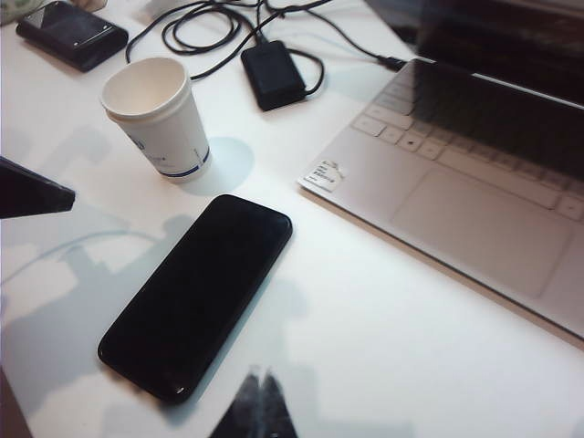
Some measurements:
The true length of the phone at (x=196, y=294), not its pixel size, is 16.1 centimetres.
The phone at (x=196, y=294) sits 31.1 centimetres from the camera.
